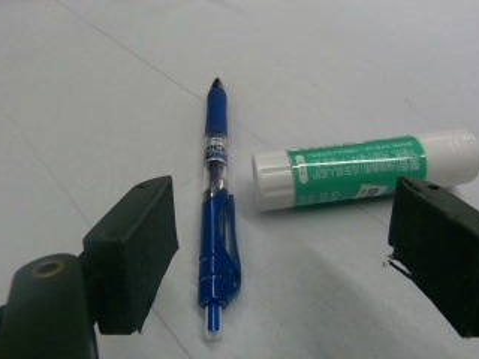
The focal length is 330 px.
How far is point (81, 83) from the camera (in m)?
0.217
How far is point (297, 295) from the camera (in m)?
0.125
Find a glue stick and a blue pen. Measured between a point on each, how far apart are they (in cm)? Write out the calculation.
Glue stick: at (339, 172), depth ≈ 13.4 cm
Blue pen: at (220, 265), depth ≈ 12.4 cm
Gap across the image ≈ 5.9 cm
Depth gap = 13.4 − 12.4 = 1.0 cm
Straight-line distance = √(gap across the image² + depth gap²) = √(5.9² + 1.0²) = 6.0 cm
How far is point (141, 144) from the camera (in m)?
0.179
